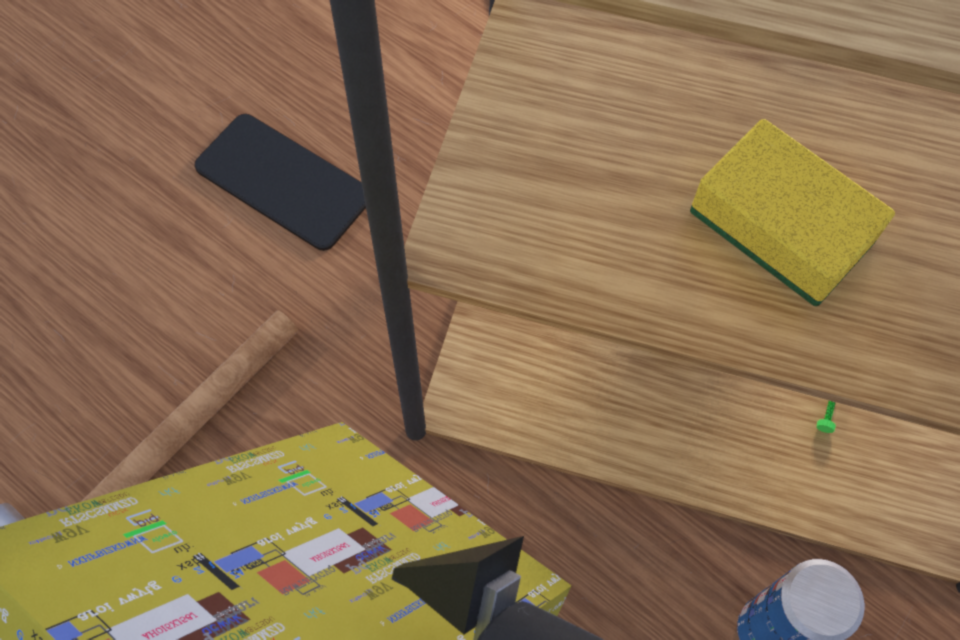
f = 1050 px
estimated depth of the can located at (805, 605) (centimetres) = 67.5
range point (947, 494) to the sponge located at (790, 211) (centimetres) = 36.9
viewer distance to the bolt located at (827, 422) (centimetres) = 84.4
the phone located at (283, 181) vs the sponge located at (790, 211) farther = phone
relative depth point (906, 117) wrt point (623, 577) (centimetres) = -15.2
